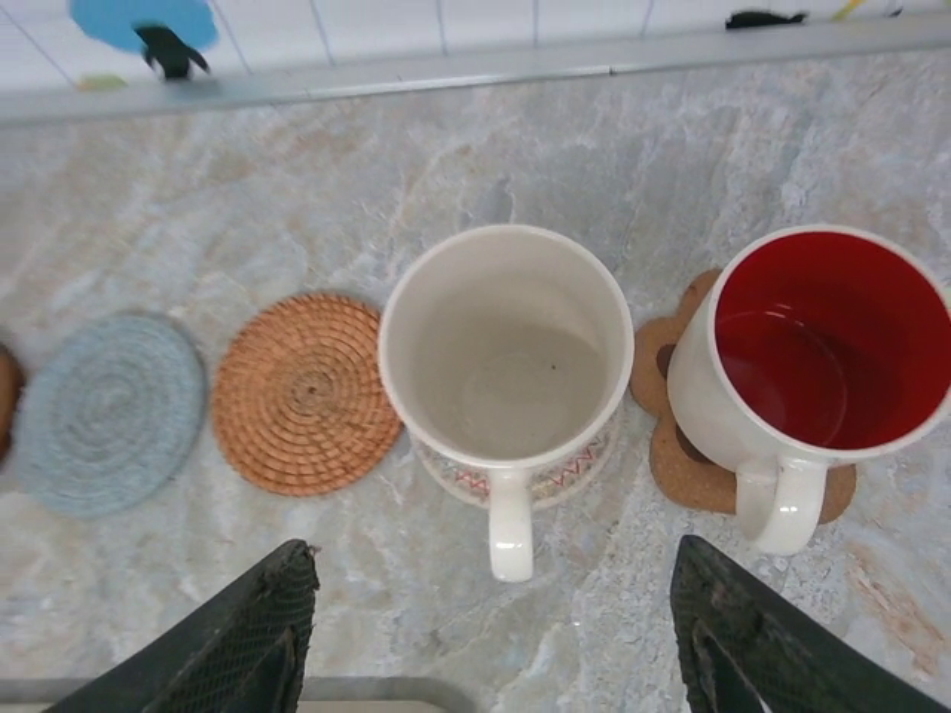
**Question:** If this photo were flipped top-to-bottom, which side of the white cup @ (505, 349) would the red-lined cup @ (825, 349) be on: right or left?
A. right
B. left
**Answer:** A

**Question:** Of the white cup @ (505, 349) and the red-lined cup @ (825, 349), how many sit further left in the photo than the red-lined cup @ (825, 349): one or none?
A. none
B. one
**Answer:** B

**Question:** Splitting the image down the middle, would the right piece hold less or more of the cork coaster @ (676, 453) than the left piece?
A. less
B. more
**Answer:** B

